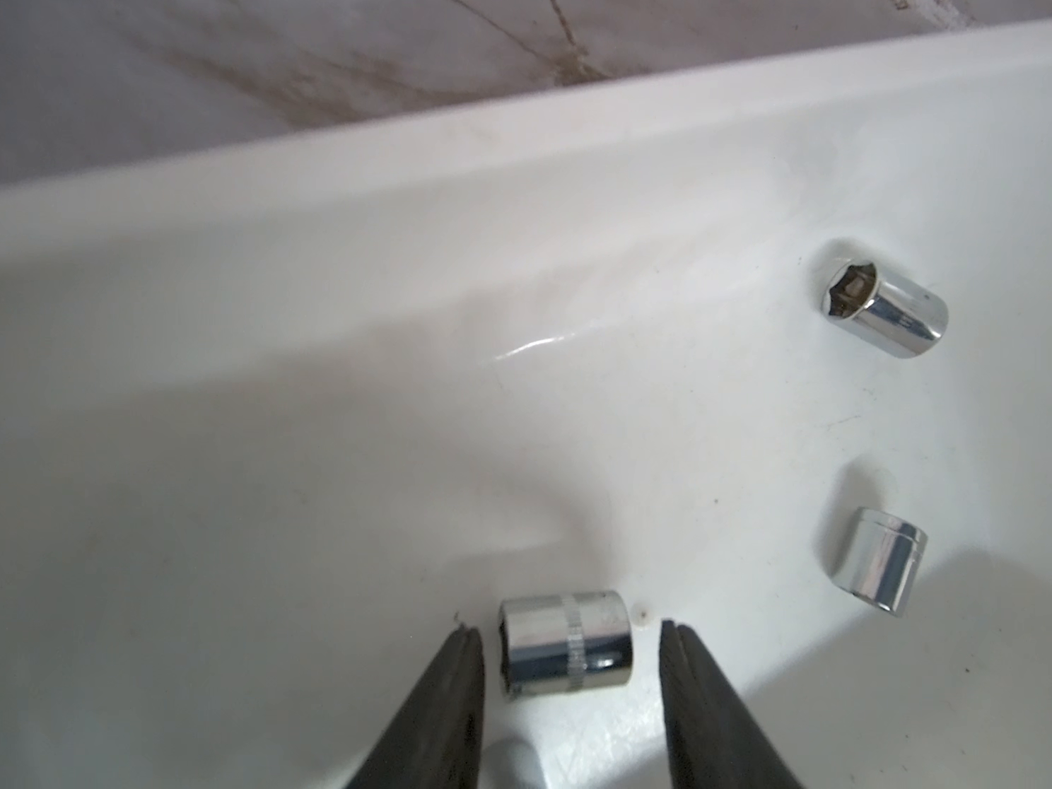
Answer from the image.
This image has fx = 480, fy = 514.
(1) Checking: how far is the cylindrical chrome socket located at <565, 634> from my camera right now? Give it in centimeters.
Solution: 9.5 centimeters
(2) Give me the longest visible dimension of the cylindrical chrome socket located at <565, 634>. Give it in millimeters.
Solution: 26 millimeters
